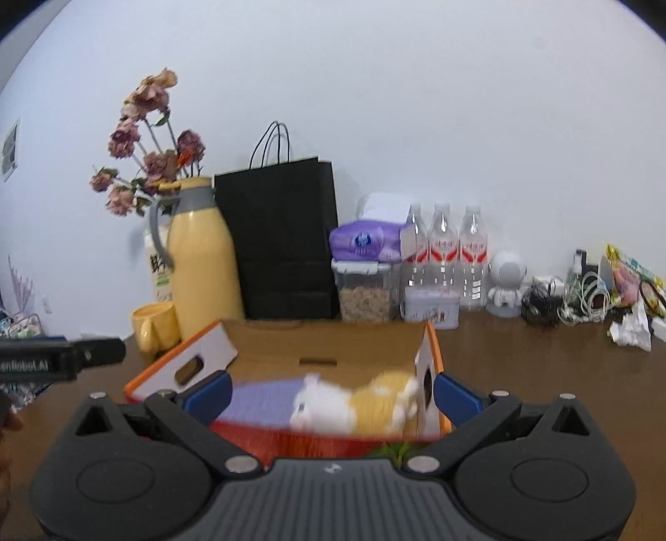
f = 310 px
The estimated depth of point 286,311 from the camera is 0.65 m.
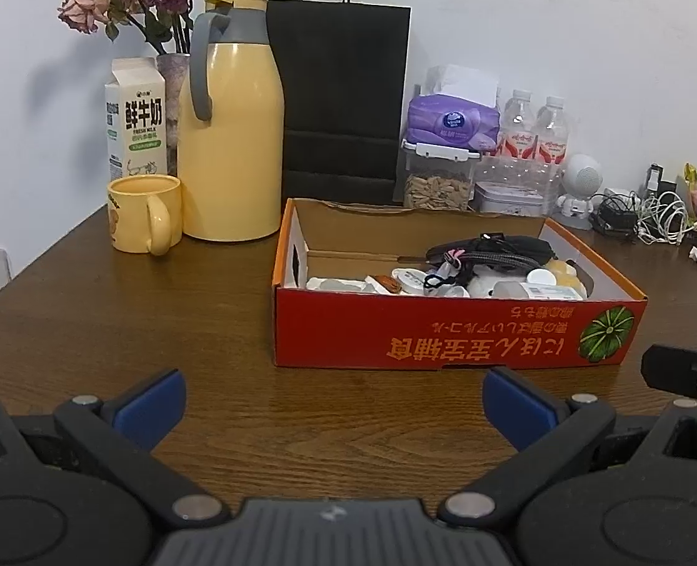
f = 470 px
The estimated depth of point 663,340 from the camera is 0.44 m.
